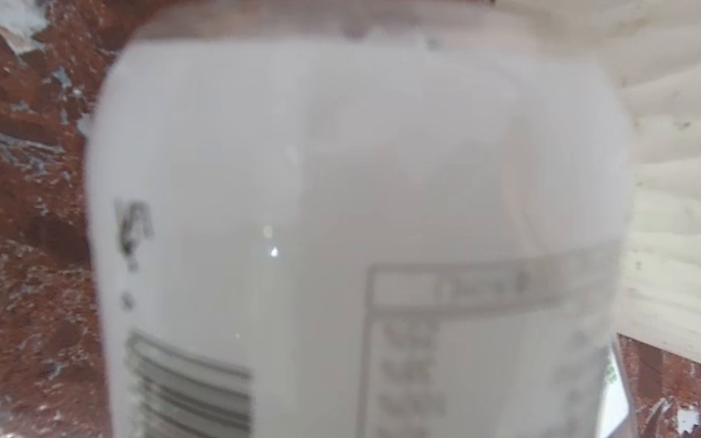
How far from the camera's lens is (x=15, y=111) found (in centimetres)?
12.5

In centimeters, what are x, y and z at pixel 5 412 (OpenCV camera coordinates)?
(-8.5, 4.5, 12.8)

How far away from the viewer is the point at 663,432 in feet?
0.874

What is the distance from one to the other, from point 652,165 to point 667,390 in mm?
173

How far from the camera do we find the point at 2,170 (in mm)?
125

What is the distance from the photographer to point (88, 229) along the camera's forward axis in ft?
0.440

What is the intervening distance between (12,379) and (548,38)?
0.173m

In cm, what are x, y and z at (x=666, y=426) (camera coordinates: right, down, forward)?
(16.0, 9.9, 26.7)

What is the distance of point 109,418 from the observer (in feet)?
0.457

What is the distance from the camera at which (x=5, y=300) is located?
12.7cm

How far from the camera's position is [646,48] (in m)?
0.138

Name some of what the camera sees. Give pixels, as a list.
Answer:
- white-labelled bottle [352,293]

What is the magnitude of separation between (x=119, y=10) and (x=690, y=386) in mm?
305

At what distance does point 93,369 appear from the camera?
0.449 feet
